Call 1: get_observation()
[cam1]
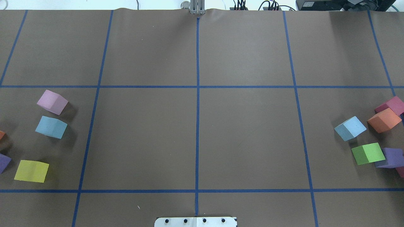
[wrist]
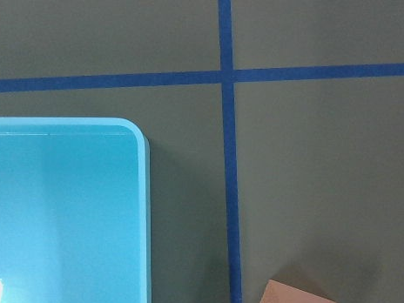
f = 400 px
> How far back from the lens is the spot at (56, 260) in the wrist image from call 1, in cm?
33.3 centimetres
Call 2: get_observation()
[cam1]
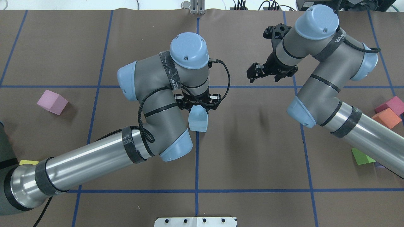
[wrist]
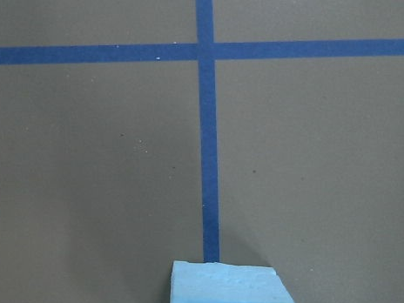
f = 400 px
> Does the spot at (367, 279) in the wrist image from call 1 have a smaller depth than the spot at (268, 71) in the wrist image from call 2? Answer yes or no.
no
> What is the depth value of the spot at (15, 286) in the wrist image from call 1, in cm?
33.4 centimetres
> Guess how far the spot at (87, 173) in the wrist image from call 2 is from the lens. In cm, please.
24.3 centimetres
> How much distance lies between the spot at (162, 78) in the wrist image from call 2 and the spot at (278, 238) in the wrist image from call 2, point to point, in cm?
12.1 centimetres
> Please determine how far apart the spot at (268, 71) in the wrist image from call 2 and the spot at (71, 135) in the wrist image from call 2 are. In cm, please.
12.4 centimetres
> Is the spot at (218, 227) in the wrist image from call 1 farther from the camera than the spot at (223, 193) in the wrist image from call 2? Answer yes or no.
yes
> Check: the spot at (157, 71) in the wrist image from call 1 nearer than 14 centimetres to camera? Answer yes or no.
no
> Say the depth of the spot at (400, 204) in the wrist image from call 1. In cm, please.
33.8 centimetres
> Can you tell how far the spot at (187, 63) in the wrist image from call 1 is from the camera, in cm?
32.9 centimetres
